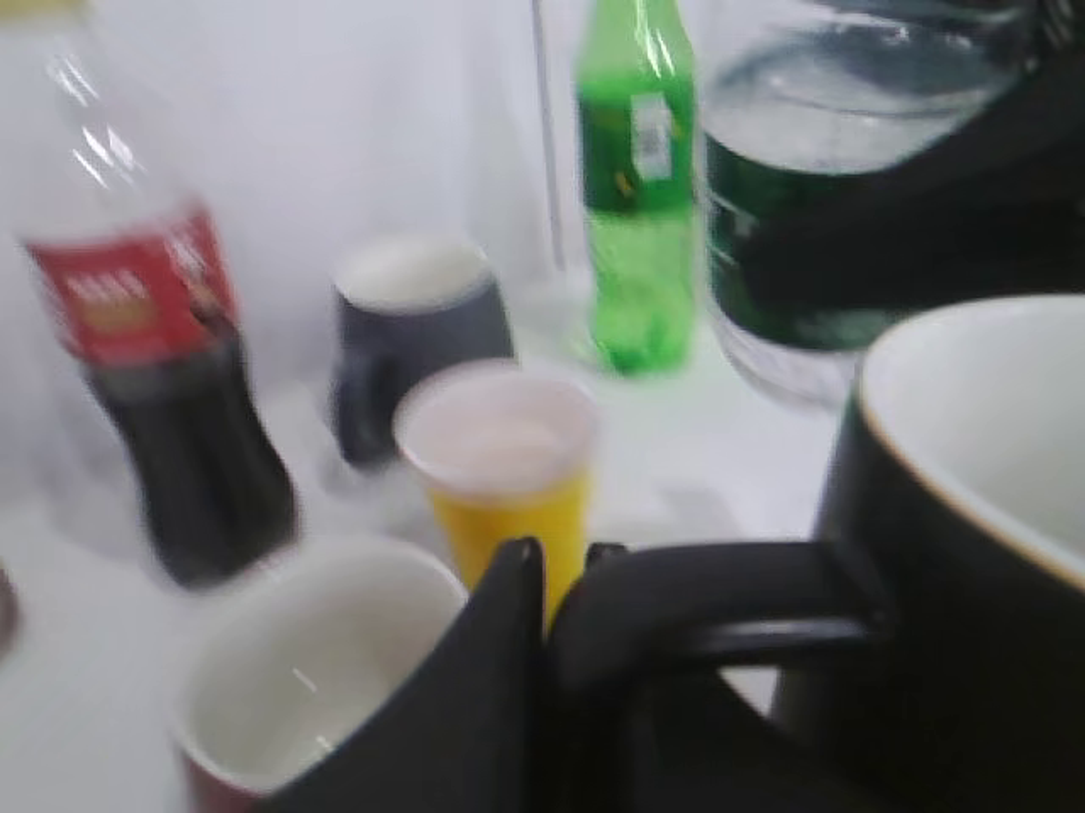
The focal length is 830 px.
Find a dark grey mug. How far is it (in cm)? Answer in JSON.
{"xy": [416, 331], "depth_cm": 37.4}
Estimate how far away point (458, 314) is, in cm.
38.0
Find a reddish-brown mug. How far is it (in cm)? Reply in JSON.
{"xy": [304, 678], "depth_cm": 24.7}
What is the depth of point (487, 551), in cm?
28.3
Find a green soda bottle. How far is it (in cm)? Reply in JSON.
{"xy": [638, 188], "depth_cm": 40.6}
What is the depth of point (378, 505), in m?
0.389
